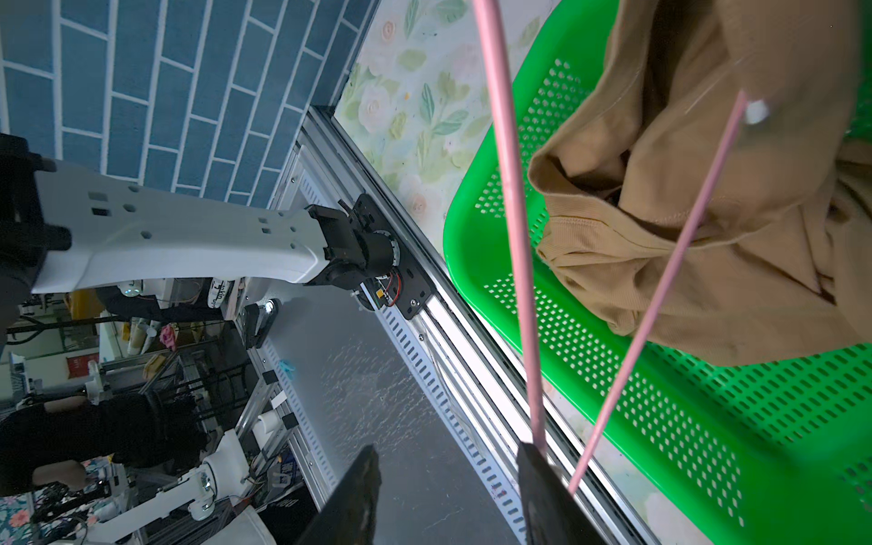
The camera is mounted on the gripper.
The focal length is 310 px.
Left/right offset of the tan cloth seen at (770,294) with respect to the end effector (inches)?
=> Right: 9.4 inches.
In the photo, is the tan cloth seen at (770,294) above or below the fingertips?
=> Above.
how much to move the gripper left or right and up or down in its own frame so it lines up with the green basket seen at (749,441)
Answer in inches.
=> Right: 10.2 inches, down: 5.5 inches.
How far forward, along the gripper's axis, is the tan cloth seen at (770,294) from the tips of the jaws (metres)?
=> Approx. 0.135 metres.
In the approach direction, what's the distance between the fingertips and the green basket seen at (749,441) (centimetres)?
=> Approx. 11.5 centimetres.
